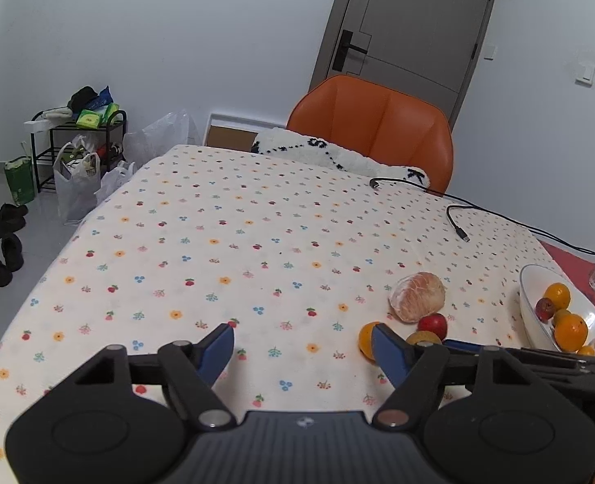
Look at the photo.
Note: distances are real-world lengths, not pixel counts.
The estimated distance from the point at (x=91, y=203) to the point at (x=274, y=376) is 61.3 in.
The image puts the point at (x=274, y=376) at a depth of 6.4 in.
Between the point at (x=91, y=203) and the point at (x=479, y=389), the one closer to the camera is the point at (x=479, y=389).
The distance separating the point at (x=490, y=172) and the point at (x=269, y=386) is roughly 59.5 in.
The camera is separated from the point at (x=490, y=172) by 49.1 in.
